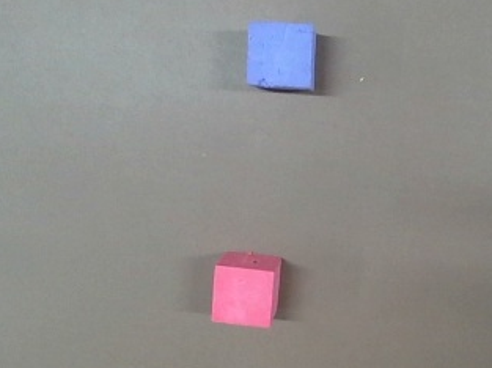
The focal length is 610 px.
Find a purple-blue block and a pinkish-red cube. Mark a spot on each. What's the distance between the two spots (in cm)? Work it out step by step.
Purple-blue block: at (280, 47), depth ≈ 57.1 cm
Pinkish-red cube: at (246, 283), depth ≈ 60.6 cm
Difference in the image plane ≈ 22.9 cm
Depth difference = 60.6 − 57.1 = 3.5 cm
Straight-line distance = √(difference in the image plane² + depth difference²) = √(22.9² + 3.5²) = 23.2 cm
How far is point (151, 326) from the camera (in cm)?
67.6
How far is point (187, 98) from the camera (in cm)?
63.8
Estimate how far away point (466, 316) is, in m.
0.662
